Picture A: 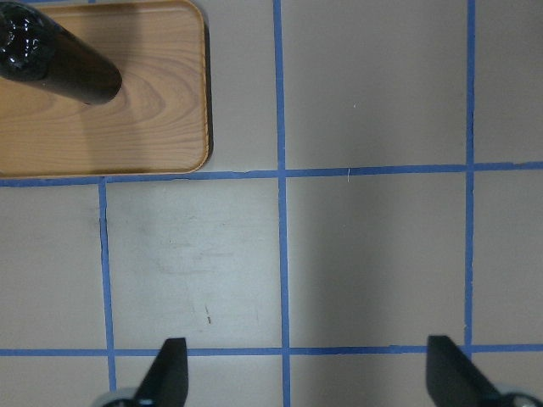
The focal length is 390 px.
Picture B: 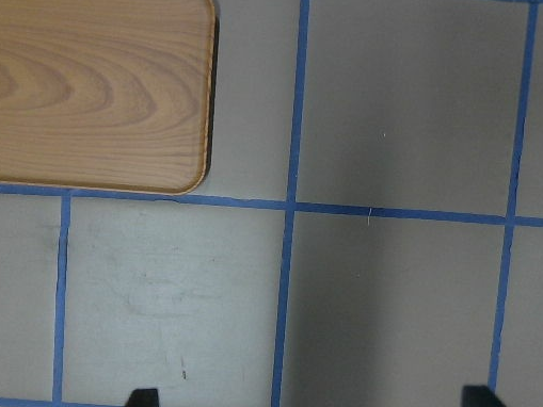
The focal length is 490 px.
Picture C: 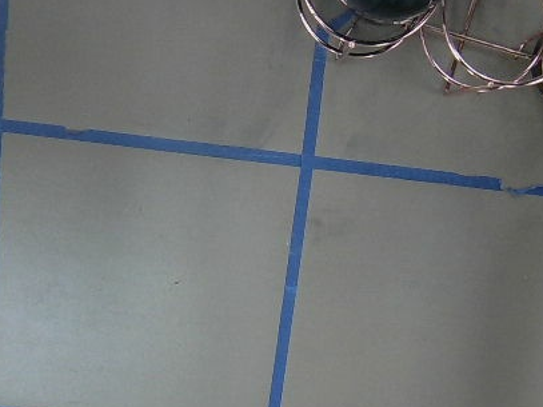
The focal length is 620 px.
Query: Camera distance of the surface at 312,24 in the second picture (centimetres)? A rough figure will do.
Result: around 53 cm
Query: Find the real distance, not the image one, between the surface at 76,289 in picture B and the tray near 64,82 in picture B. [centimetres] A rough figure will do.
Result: around 22 cm
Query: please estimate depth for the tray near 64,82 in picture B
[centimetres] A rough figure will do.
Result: around 53 cm
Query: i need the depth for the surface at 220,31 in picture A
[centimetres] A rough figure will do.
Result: around 51 cm
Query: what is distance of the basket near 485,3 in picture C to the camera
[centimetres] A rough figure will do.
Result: around 47 cm
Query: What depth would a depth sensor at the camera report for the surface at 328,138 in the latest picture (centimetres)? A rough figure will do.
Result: around 48 cm
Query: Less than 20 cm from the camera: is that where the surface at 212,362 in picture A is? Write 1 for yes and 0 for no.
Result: 0
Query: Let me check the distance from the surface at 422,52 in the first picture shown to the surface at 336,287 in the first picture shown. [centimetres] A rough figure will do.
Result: around 32 cm
